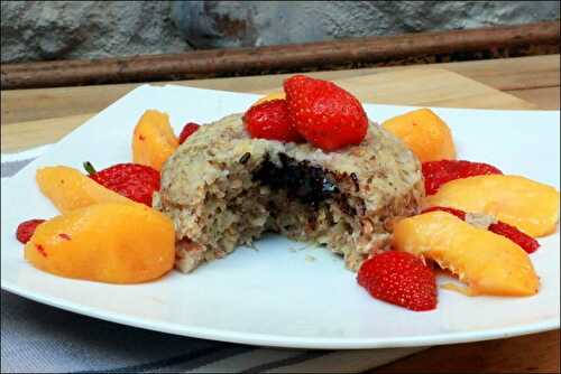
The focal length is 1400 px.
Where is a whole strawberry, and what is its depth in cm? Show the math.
Location: (324, 113)
Edge pixels: (284, 82), (361, 140)
Size in the image = √((361 − 284)² + (140 − 82)²) = 96 px
Real size ≈ 3.5 cm
Distance = focal length × real size ÷ size in the image = 1400 × 3.5 ÷ 96 = 51.0 cm
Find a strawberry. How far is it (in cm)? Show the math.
Location: (497, 230)
Edge pixels: (424, 209), (539, 245)
Size in the image = √((539 − 424)² + (245 − 209)²) = 121 px
Real size ≈ 4.4 cm
Distance = focal length × real size ÷ size in the image = 1400 × 4.4 ÷ 121 = 50.9 cm
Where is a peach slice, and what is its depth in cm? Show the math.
Location: (104, 244)
Edge pixels: (25, 248), (173, 242)
Size in the image = √((173 − 25)² + (248 − 242)²) = 148 px
Real size ≈ 5.1 cm
Distance = focal length × real size ÷ size in the image = 1400 × 5.1 ÷ 148 = 48.2 cm
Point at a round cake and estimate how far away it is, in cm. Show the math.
Location: (285, 193)
Edge pixels: (155, 195), (422, 190)
Size in the image = √((422 − 155)² + (195 − 190)²) = 267 px
Real size ≈ 9.9 cm
Distance = focal length × real size ÷ size in the image = 1400 × 9.9 ÷ 267 = 51.9 cm
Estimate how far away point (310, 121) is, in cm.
50.6
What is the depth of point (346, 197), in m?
0.514
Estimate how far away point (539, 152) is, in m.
0.577
